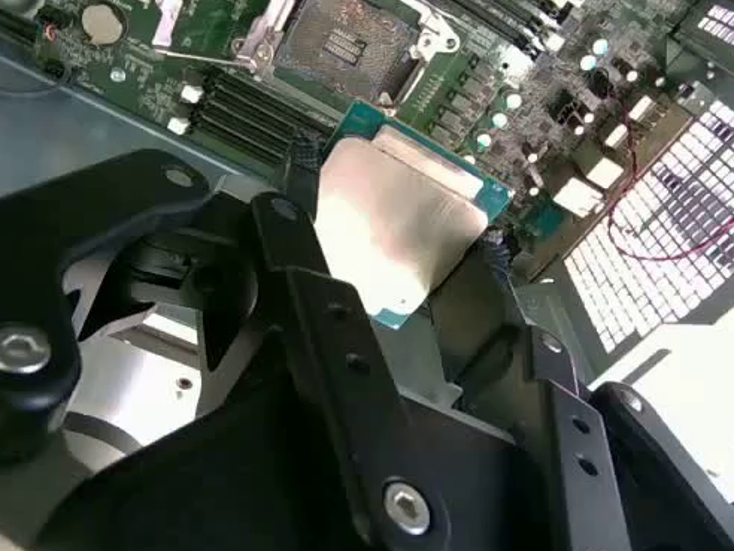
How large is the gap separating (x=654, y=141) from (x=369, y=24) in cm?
16.0

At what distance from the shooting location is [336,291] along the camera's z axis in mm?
90

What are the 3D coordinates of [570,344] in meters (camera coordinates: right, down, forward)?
(0.099, 0.033, 0.294)

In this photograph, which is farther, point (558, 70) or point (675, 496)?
point (558, 70)

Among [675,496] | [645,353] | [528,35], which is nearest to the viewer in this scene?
[675,496]

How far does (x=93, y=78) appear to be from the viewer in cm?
31.0

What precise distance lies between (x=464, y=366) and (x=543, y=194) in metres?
0.247

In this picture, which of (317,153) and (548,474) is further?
(317,153)

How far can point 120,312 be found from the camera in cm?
9.7

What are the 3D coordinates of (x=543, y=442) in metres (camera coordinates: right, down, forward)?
(0.026, 0.024, 0.088)

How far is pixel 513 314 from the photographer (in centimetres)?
13.0

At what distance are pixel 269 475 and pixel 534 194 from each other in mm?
319

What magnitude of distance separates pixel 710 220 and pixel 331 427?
0.248 meters

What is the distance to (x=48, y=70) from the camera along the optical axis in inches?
11.69

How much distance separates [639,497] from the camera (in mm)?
103

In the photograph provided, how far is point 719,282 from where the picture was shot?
0.239m

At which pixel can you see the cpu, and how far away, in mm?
[393, 224], 146 mm

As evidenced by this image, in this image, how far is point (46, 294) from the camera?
0.220ft
